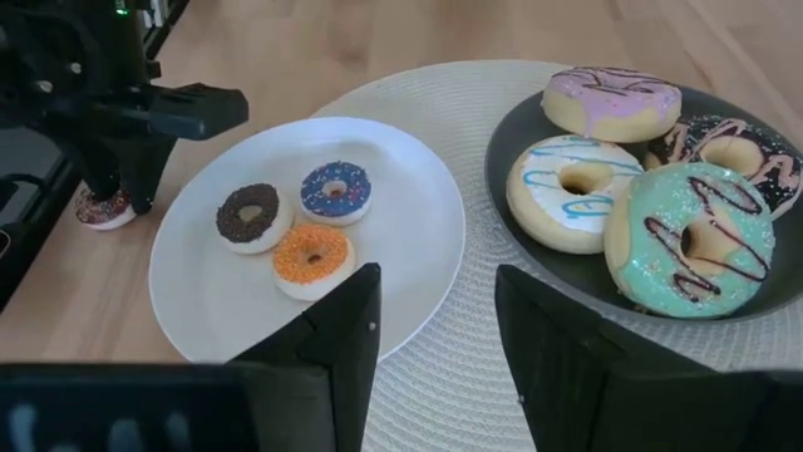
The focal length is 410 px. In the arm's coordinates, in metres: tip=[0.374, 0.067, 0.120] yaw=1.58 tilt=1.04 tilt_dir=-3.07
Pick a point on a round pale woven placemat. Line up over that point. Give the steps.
Round pale woven placemat: pixel (444, 407)
Spot straight below the gripper: (445, 409)
Error right in the image ≈ -0.001 m
Error up in the image ≈ 0.001 m
Image right, in the arm's axes = (cos(yaw), sin(yaw)) = (cos(1.58), sin(1.58)) = (-0.009, 1.000)
Image up, in the arm's axes = (-sin(yaw), cos(yaw)) = (-1.000, -0.009)
Move = error right × image right + error up × image up = -0.001 × (-0.009, 1.000) + 0.001 × (-1.000, -0.009) = (-0.001, -0.001) m
Goal = tip + move = (0.374, 0.067) + (-0.001, -0.001) = (0.373, 0.066) m
Distance to move = √((-0.001)² + (-0.001)²) = 0.001 m
Lined up before moving (within 0.02 m)? 0.001 < 0.02, so yes
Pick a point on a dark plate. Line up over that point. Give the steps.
Dark plate: pixel (581, 276)
Spot straight below the gripper: (445, 409)
Error right in the image ≈ 0.078 m
Error up in the image ≈ 0.064 m
Image right, in the arm's axes = (cos(yaw), sin(yaw)) = (cos(1.58), sin(1.58)) = (-0.009, 1.000)
Image up, in the arm's axes = (-sin(yaw), cos(yaw)) = (-1.000, -0.009)
Move = error right × image right + error up × image up = 0.078 × (-0.009, 1.000) + 0.064 × (-1.000, -0.009) = (-0.065, 0.077) m
Goal = tip + move = (0.374, 0.067) + (-0.065, 0.077) = (0.309, 0.144) m
Distance to move = √((-0.065)² + 0.077²) = 0.101 m
Lined up before moving (within 0.02 m)? 0.101 ≥ 0.02, so no
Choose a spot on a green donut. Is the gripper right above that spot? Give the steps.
Green donut: pixel (693, 284)
Spot straight below the gripper: (445, 409)
Error right in the image ≈ 0.120 m
Error up in the image ≈ 0.046 m
Image right, in the arm's axes = (cos(yaw), sin(yaw)) = (cos(1.58), sin(1.58)) = (-0.009, 1.000)
Image up, in the arm's axes = (-sin(yaw), cos(yaw)) = (-1.000, -0.009)
Move = error right × image right + error up × image up = 0.120 × (-0.009, 1.000) + 0.046 × (-1.000, -0.009) = (-0.047, 0.120) m
Goal = tip + move = (0.374, 0.067) + (-0.047, 0.120) = (0.327, 0.187) m
Distance to move = √((-0.047)² + 0.120²) = 0.129 m
Lined up (within 0.02 m)? 0.129 ≥ 0.02, so no
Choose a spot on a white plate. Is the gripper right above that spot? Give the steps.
White plate: pixel (221, 306)
Spot straight below the gripper: (445, 409)
Error right in the image ≈ -0.125 m
Error up in the image ≈ 0.055 m
Image right, in the arm's axes = (cos(yaw), sin(yaw)) = (cos(1.58), sin(1.58)) = (-0.009, 1.000)
Image up, in the arm's axes = (-sin(yaw), cos(yaw)) = (-1.000, -0.009)
Move = error right × image right + error up × image up = -0.125 × (-0.009, 1.000) + 0.055 × (-1.000, -0.009) = (-0.054, -0.125) m
Goal = tip + move = (0.374, 0.067) + (-0.054, -0.125) = (0.320, -0.058) m
Distance to move = √((-0.054)² + (-0.125)²) = 0.136 m
Lined up (within 0.02 m)? 0.136 ≥ 0.02, so no
